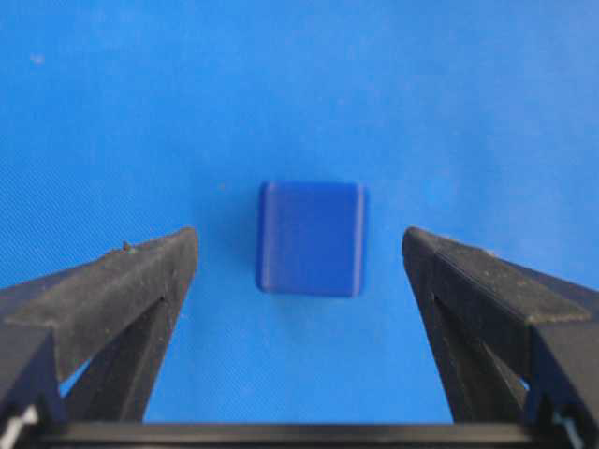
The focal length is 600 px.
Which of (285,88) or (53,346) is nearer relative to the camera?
(53,346)

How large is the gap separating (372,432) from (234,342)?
0.594 ft

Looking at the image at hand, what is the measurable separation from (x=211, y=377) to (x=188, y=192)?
3.14 inches

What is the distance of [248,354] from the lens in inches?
10.01

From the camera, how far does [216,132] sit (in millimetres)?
257

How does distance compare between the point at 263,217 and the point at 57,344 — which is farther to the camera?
the point at 263,217

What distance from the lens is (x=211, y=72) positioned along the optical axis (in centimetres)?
25.7

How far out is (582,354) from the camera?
0.288 feet

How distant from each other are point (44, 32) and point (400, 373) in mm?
212

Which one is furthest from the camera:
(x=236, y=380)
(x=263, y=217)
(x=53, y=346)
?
(x=236, y=380)

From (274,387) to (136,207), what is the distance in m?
0.10

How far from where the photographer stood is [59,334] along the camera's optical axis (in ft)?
0.30

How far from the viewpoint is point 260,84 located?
0.26 meters

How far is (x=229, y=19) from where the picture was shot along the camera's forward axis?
257 mm

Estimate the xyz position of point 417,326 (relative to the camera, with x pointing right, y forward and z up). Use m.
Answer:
(0.055, 0.255, -0.046)

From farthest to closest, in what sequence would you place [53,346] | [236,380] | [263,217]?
[236,380] > [263,217] > [53,346]

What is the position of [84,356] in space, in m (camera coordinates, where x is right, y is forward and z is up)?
(-0.035, 0.101, -0.023)

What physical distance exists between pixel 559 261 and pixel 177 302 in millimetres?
178

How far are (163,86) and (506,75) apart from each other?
0.488ft

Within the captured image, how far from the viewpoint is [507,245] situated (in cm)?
25.6

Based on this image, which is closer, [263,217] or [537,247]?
[263,217]

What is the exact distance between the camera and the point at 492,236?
25.6cm

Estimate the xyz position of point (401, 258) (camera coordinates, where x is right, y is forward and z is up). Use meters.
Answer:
(0.048, 0.255, -0.016)
